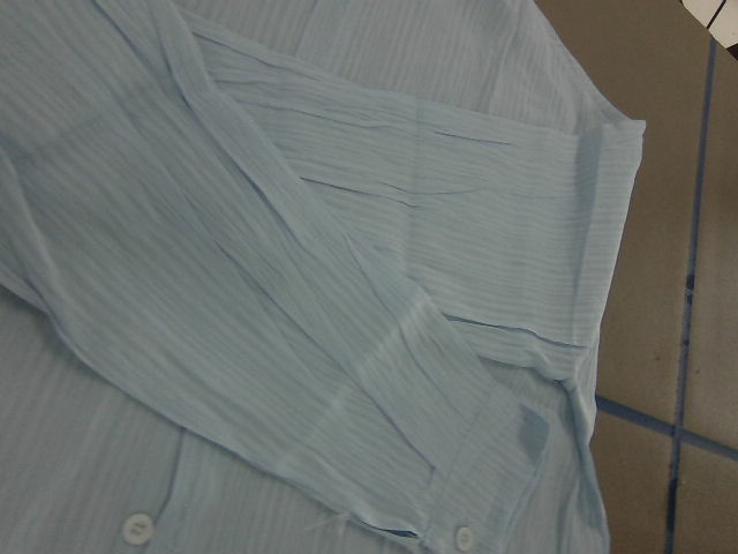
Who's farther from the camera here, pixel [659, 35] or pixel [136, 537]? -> pixel [659, 35]
